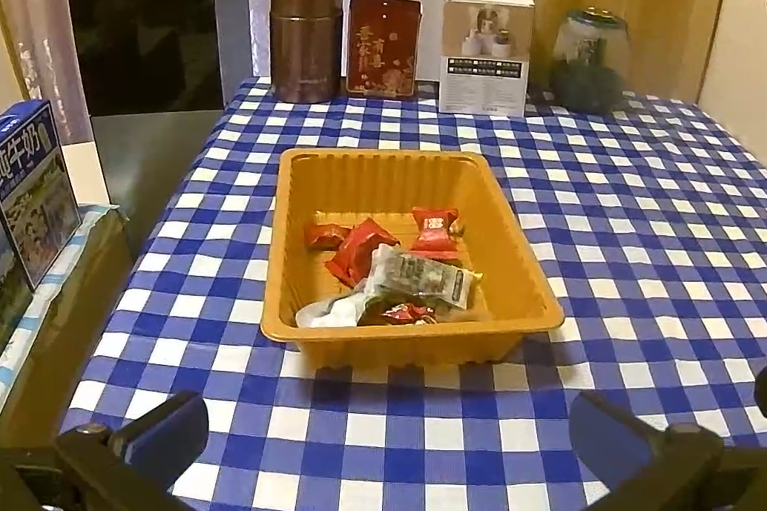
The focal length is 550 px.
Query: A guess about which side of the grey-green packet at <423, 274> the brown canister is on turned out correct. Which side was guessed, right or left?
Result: left
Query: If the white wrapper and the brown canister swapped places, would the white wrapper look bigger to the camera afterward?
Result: no
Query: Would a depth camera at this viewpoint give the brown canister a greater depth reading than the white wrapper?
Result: yes
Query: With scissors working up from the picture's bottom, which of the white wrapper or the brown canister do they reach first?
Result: the white wrapper
